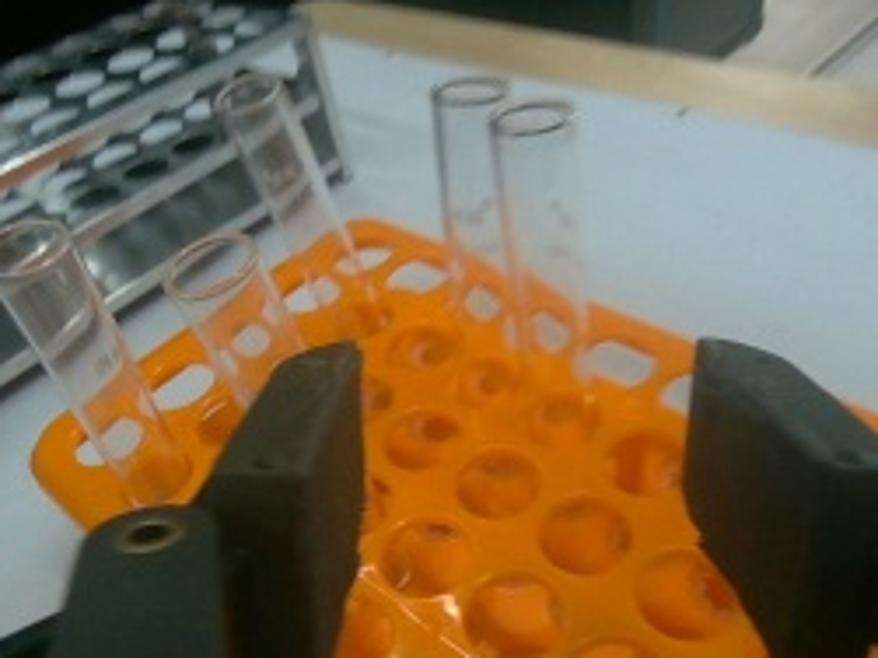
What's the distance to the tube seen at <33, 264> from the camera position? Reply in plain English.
Roughly 0.125 metres.

